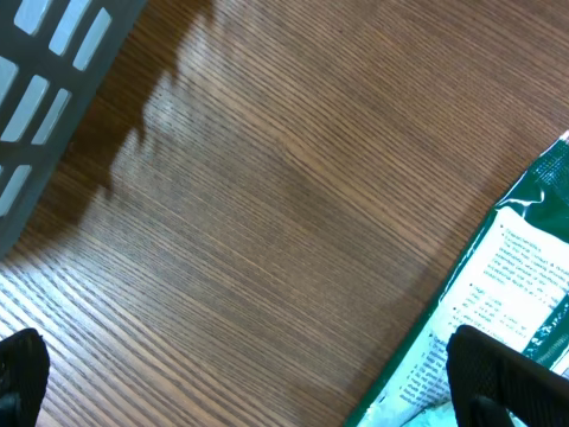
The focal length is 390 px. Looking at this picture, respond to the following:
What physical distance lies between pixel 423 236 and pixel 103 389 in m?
0.199

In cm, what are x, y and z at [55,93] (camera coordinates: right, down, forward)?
(-10.3, -5.4, 16.3)

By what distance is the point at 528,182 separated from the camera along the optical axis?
207 millimetres

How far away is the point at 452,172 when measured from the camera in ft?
0.702

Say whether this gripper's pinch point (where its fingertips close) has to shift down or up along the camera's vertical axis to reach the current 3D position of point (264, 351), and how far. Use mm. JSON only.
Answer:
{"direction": "down", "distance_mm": 43}

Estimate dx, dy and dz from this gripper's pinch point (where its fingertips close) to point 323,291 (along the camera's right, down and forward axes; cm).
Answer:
(3.0, 0.9, 11.9)

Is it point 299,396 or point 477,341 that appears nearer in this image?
point 477,341

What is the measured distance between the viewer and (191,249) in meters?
0.209

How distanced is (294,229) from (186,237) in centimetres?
5.9

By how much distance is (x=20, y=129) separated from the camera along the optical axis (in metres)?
0.152

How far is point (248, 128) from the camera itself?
8.14 inches

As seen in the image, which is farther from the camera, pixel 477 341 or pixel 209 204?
pixel 209 204

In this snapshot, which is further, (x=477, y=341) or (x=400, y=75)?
(x=400, y=75)

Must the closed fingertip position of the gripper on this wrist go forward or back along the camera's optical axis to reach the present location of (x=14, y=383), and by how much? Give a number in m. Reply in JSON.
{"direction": "back", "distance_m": 0.020}

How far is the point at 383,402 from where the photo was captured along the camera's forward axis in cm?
20.6

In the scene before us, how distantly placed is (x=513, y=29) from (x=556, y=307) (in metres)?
0.146

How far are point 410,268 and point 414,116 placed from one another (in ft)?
0.267

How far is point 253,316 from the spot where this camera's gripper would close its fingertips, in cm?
12.0

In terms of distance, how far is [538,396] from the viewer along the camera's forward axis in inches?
2.81

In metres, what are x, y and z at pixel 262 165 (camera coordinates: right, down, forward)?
(-0.012, -0.026, 0.208)

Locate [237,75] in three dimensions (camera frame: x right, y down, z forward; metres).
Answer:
(-0.025, -0.074, 0.205)

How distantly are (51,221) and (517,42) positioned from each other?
0.882 feet

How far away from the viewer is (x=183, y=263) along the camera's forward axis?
20.9 centimetres

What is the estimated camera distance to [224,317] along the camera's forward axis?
21.2 cm

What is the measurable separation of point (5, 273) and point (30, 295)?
0.019 m
